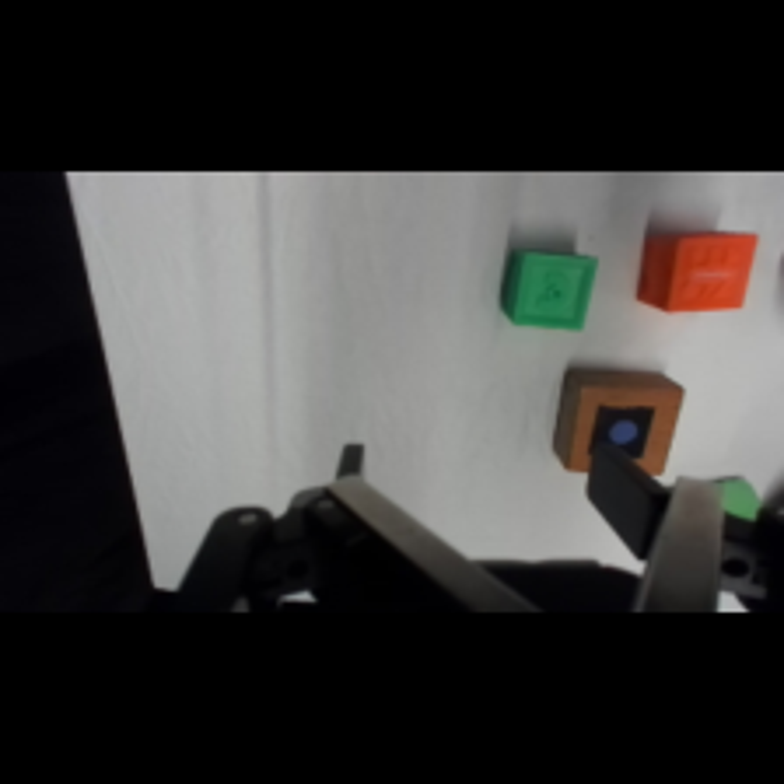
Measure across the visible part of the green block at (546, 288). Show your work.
True size ≈ 5.8 cm
Edge pixels: (540, 327), (553, 251)
Size in pixels = √((553 - 540)² + (327 - 251)²) = 77 px
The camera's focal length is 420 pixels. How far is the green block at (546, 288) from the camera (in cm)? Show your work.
Depth = focal length × true size / size in pixels = 420 × 5.8 / 77 = 31.6 cm
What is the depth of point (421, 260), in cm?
37.4
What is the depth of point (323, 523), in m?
0.100
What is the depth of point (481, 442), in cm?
42.9
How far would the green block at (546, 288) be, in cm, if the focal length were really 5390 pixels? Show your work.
Depth = focal length × true size / size in pixels = 5390 × 5.8 / 77 = 406.0 cm
